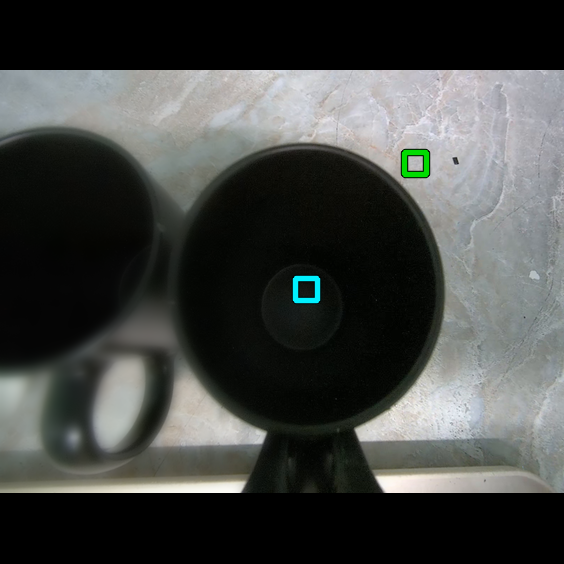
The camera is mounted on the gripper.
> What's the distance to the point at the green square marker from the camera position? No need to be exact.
~19 cm
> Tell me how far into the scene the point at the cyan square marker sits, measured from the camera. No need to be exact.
~15 cm
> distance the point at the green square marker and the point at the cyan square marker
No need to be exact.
~15 cm
